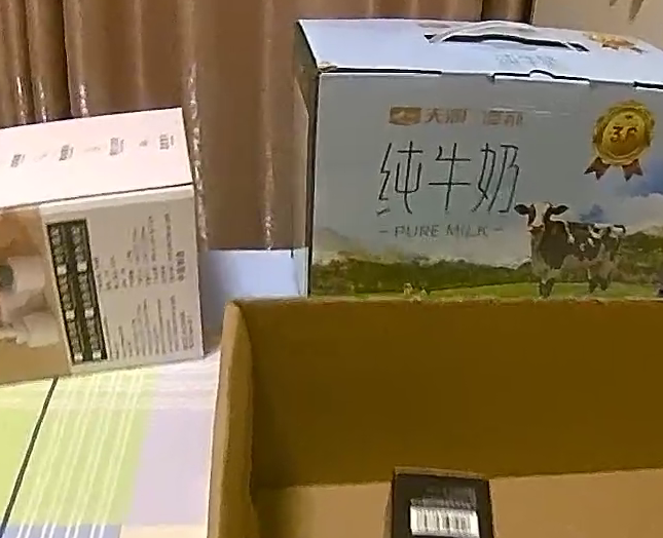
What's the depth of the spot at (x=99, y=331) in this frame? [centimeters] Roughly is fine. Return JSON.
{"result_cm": 49}

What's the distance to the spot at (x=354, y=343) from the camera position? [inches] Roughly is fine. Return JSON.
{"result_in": 14}

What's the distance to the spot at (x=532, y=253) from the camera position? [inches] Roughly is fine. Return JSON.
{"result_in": 20}

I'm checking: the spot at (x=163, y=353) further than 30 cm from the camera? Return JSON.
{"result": true}

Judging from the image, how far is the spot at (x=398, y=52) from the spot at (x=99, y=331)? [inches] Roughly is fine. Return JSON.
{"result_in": 10}

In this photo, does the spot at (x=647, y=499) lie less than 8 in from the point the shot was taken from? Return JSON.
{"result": false}

